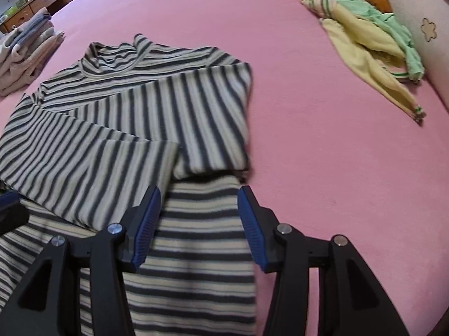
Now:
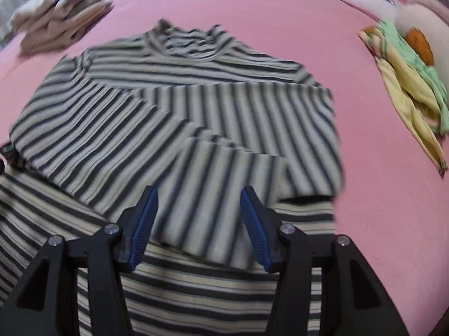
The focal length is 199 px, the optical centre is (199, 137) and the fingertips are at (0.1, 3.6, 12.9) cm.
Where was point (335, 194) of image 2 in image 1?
[235, 167]
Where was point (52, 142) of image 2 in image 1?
[19, 164]
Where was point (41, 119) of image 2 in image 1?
[10, 148]
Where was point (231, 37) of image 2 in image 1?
[150, 42]
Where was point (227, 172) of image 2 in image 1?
[127, 162]
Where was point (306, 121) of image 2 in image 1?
[211, 101]
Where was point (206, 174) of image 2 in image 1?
[111, 166]
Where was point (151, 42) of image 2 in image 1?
[84, 66]
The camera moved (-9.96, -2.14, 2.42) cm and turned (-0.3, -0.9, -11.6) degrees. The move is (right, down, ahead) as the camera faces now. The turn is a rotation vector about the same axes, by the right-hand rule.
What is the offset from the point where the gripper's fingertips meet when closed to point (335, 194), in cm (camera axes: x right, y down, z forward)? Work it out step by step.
Match in image 1: (235, 167)
Lens distortion: too large to triangulate
Estimated depth ≈ 15.0 cm
Right of the camera ≈ 12.8 cm
Down from the camera ≈ 5.4 cm
From the fingertips = (right, down, depth) - fingertips = (12.8, 5.4, 15.0) - (0.1, 3.6, 12.9) = (12.7, 1.8, 2.1) cm
Between the fingers? no
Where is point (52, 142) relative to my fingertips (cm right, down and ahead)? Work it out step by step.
Match in image 1: (19, 164)
Lens distortion: too large to triangulate
Estimated depth ≈ 18.7 cm
Right of the camera ≈ -17.1 cm
Down from the camera ≈ 0.6 cm
From the fingertips = (right, down, depth) - fingertips = (-17.1, 0.6, 18.7) - (0.1, 3.6, 12.9) = (-17.2, -3.0, 5.8) cm
Between the fingers? no
